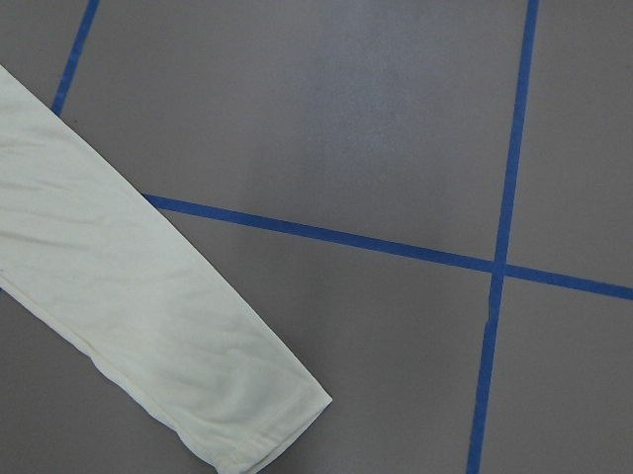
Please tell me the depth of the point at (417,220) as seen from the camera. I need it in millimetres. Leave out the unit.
384
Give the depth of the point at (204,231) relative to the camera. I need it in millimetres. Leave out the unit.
383
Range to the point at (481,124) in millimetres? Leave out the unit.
400
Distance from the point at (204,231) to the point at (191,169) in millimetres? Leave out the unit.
56
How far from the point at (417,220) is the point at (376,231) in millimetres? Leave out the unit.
36
